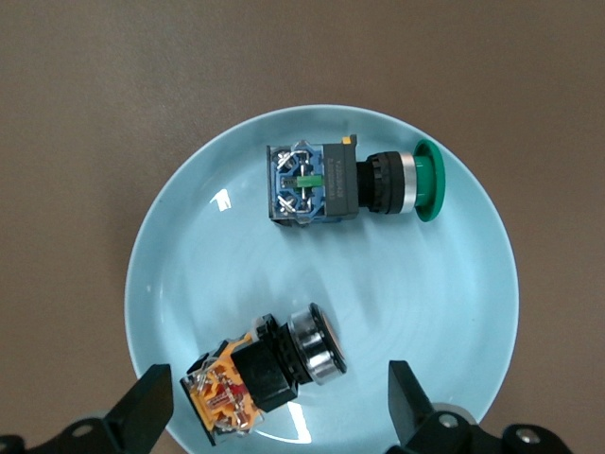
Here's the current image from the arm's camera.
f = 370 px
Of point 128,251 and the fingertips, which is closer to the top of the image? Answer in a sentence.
Point 128,251 is closer to the top edge than the fingertips.

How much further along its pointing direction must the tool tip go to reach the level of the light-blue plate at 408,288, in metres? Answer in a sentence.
Ignoring sideways offset, the light-blue plate at 408,288 is ahead of the fingertips along the tool axis by 0.030 metres.

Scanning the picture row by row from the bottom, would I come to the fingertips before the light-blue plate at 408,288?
Yes.

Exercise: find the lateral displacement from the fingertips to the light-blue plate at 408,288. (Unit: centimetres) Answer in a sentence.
The side-to-side move that centers the gripper on the light-blue plate at 408,288 is 6.4 centimetres to the right.

